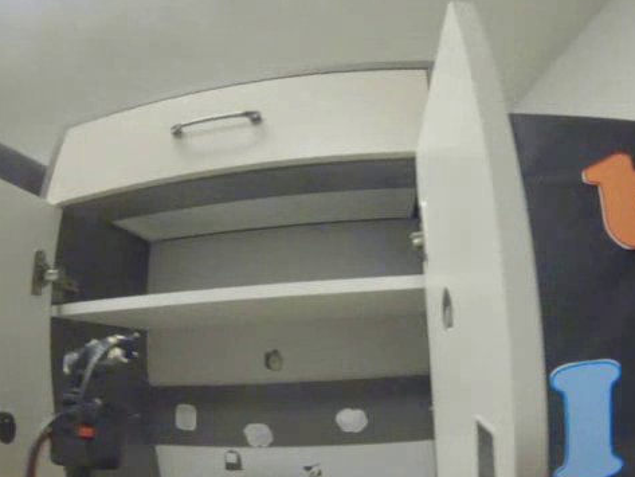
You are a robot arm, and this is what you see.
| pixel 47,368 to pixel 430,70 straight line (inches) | 26.2 |
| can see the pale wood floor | no |
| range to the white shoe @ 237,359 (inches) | no white shoe in view |
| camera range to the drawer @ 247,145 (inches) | 20.0 |
